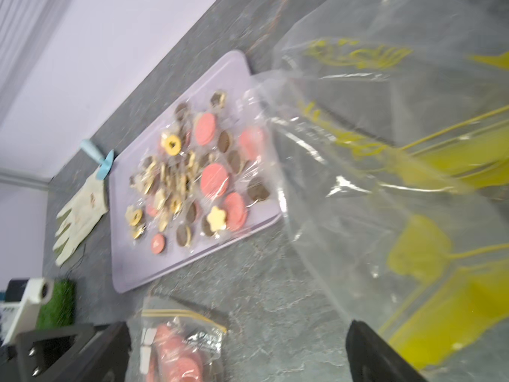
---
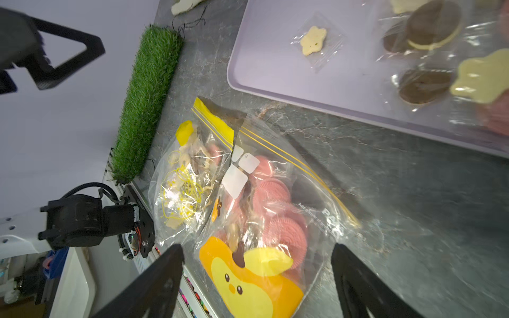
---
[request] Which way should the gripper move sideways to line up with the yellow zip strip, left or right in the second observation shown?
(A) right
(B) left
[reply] (A)
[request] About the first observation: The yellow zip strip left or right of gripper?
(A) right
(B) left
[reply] (B)
